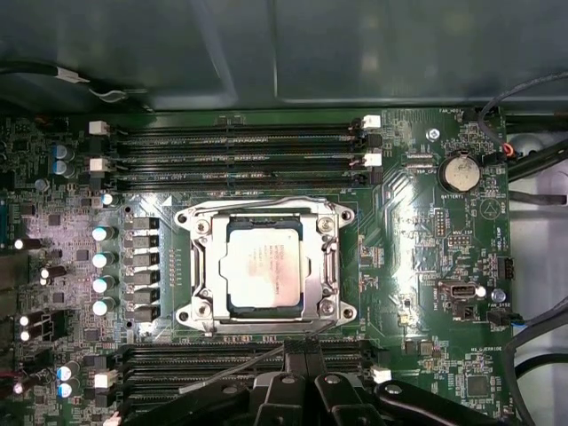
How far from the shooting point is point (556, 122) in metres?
0.219

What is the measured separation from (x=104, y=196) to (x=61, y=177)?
33mm

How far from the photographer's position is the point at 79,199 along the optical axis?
0.202 metres

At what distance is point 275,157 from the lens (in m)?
0.202

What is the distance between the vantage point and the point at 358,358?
0.645 ft

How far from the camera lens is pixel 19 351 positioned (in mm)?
198

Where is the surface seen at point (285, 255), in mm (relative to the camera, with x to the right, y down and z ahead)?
(2, 21, 195)

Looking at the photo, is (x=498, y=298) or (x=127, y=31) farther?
(x=498, y=298)

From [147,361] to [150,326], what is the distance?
2.0 centimetres

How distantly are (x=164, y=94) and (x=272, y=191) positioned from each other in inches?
3.13

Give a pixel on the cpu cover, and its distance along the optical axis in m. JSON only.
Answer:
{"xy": [327, 267], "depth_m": 0.196}

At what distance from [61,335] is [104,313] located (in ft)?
0.099

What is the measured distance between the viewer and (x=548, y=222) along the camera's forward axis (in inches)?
8.59

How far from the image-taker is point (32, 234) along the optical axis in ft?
0.660

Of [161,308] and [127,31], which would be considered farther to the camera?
[161,308]

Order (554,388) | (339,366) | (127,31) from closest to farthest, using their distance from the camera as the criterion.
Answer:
(127,31)
(339,366)
(554,388)

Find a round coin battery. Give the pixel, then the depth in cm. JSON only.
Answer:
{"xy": [461, 171], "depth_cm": 19.8}

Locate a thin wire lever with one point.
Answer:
(240, 368)

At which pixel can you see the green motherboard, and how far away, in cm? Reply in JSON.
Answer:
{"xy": [417, 240], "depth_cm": 20.3}

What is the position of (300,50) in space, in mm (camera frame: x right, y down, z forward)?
(7, -67, 141)

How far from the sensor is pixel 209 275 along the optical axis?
19.6 centimetres
